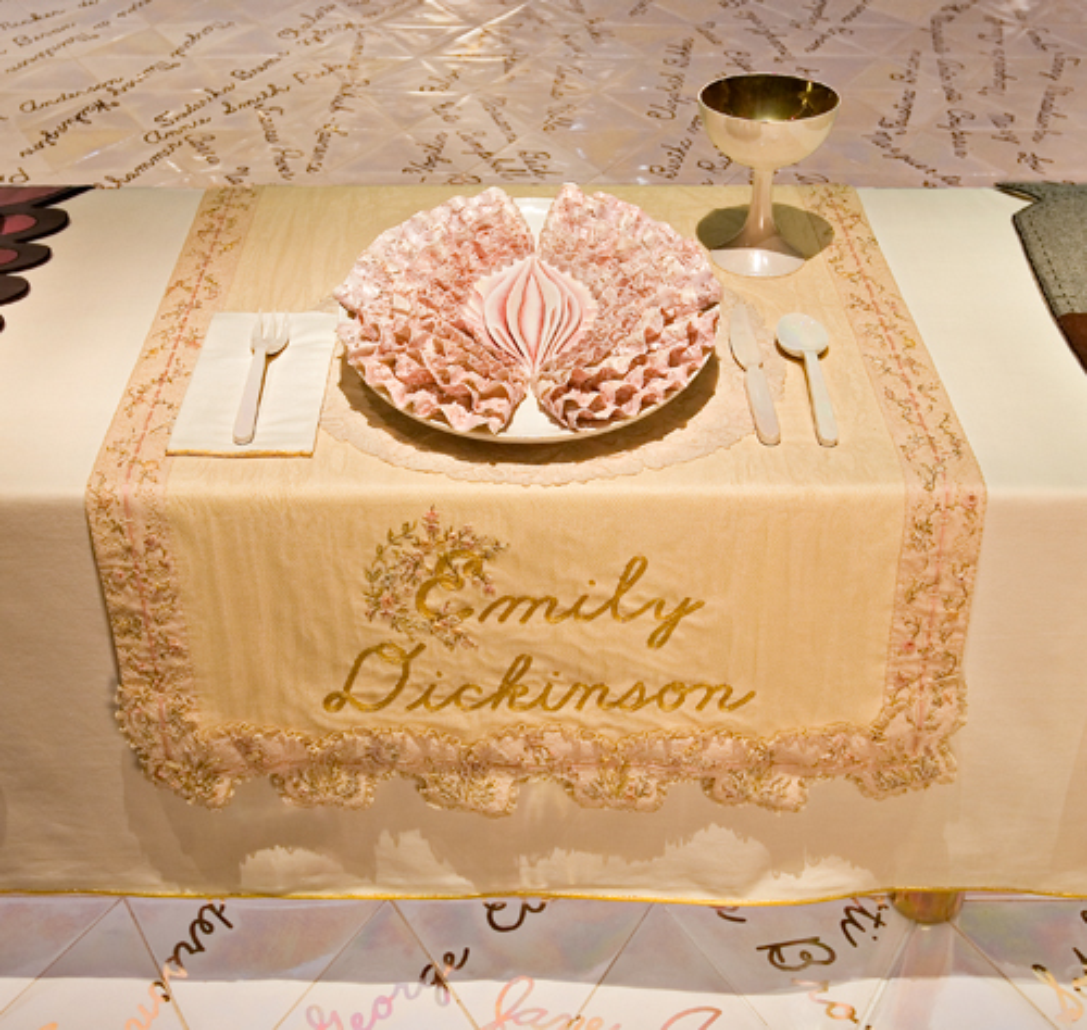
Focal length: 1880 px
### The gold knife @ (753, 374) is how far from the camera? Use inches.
Depth: 69.1 inches.

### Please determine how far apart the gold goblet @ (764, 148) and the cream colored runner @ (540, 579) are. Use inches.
Roughly 19.4 inches.

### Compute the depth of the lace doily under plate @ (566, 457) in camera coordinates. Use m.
About 1.681 metres from the camera.

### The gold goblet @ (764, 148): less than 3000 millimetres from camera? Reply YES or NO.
YES

